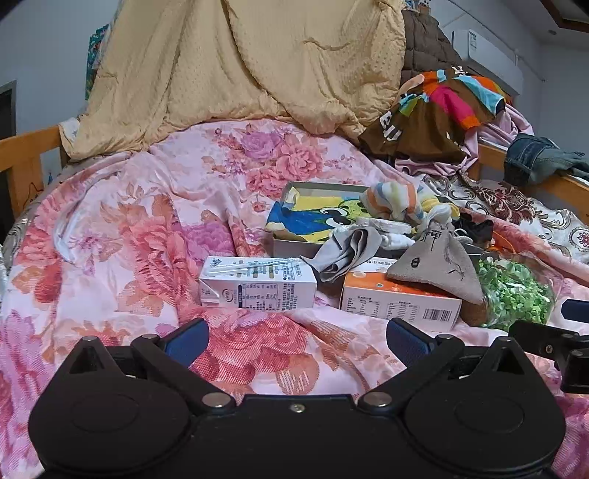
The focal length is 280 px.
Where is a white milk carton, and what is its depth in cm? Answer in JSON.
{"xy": [258, 287], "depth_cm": 26.2}
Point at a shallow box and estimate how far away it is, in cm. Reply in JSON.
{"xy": [295, 245], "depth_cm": 35.7}
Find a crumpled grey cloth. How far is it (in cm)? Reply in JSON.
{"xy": [346, 251], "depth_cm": 30.0}
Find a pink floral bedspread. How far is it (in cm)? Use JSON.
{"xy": [122, 236], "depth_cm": 24.0}
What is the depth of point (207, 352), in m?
0.197
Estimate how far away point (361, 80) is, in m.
0.850
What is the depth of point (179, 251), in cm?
30.9
